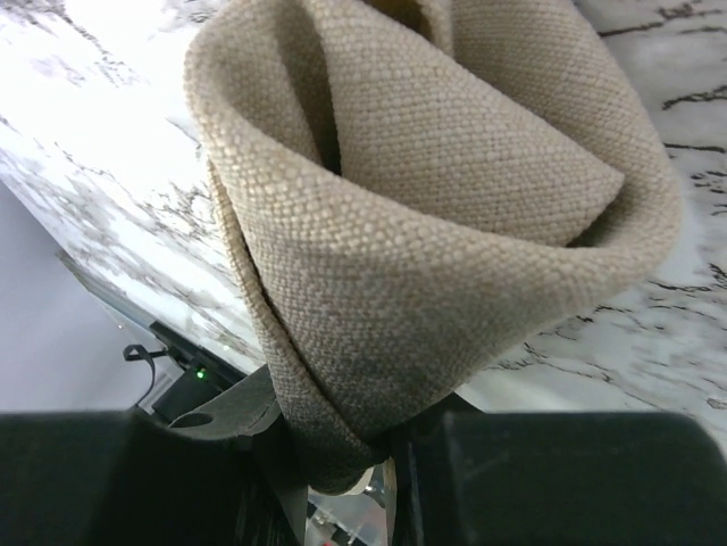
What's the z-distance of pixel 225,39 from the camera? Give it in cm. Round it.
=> Roughly 6 cm
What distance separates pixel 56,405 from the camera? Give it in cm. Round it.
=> Roughly 63 cm
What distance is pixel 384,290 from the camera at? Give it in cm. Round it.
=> Roughly 6 cm
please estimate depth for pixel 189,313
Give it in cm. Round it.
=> Roughly 36 cm
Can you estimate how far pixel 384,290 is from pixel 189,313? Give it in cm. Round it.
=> Roughly 33 cm
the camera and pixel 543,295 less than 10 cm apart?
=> Yes
